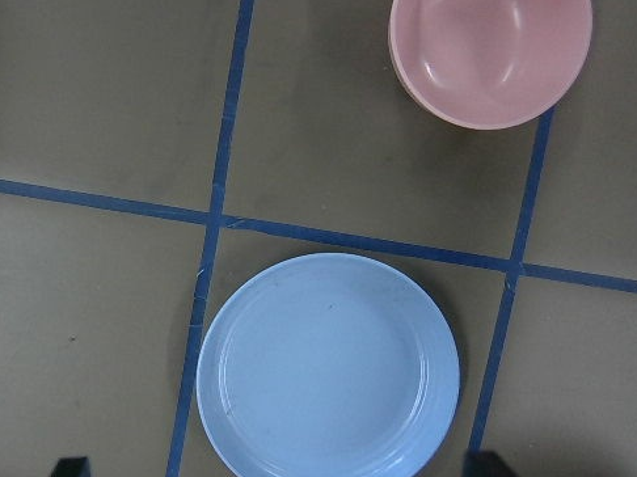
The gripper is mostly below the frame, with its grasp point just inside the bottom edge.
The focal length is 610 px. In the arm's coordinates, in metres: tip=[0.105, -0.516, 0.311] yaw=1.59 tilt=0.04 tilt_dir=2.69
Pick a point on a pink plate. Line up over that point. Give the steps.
Pink plate: pixel (492, 12)
Going straight down, the gripper lands at: (238, 301)
Offset right in the image ≈ 0.189 m
Offset up in the image ≈ 0.212 m
Image right, in the arm's axes = (cos(yaw), sin(yaw)) = (cos(1.59), sin(1.59)) = (-0.019, 1.000)
Image up, in the arm's axes = (-sin(yaw), cos(yaw)) = (-1.000, -0.019)
Move = offset right * image right + offset up * image up = 0.189 * (-0.019, 1.000) + 0.212 * (-1.000, -0.019) = (-0.216, 0.185) m
Target = tip + move = (0.105, -0.516) + (-0.216, 0.185) = (-0.111, -0.331) m
Length of the move = sqrt((-0.216)^2 + 0.185^2) = 0.284 m
Already lined up (within 0.02 m)? 0.284 >= 0.02, so no
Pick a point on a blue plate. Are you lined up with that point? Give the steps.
Blue plate: pixel (328, 370)
Going straight down, the gripper lands at: (238, 301)
Offset right in the image ≈ 0.071 m
Offset up in the image ≈ -0.058 m
Image right, in the arm's axes = (cos(yaw), sin(yaw)) = (cos(1.59), sin(1.59)) = (-0.019, 1.000)
Image up, in the arm's axes = (-sin(yaw), cos(yaw)) = (-1.000, -0.019)
Move = offset right * image right + offset up * image up = 0.071 * (-0.019, 1.000) + (-0.058) * (-1.000, -0.019) = (0.057, 0.072) m
Target = tip + move = (0.105, -0.516) + (0.057, 0.072) = (0.162, -0.444) m
Length of the move = sqrt(0.057^2 + 0.072^2) = 0.092 m
Lined up (within 0.02 m)? 0.092 >= 0.02, so no
